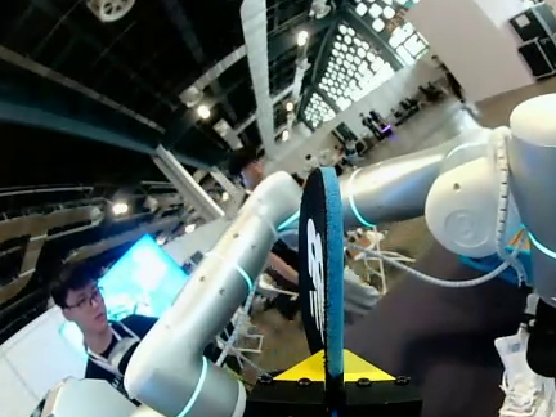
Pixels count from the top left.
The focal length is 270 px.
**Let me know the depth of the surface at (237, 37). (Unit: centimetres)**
551.0 cm

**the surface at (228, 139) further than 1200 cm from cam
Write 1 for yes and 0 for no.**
0

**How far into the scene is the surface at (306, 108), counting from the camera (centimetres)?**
840.6 cm

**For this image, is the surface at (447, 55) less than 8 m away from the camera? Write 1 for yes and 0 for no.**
1

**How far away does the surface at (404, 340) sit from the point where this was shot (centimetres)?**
66.4 cm

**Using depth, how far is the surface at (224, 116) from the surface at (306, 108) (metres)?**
2.607 m

